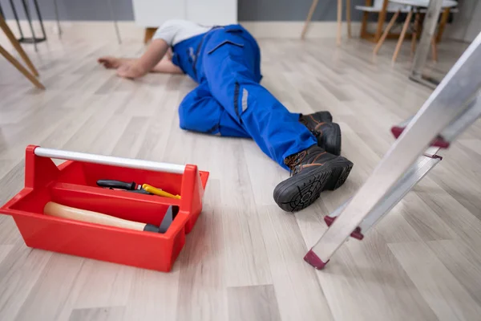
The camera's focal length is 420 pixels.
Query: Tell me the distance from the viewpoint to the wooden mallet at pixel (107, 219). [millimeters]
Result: Somewhere near 1044 millimeters.
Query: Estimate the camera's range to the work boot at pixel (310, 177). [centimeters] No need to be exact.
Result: It's roughly 116 centimeters from the lens.
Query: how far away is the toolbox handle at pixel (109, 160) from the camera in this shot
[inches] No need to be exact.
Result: Estimated at 39 inches.
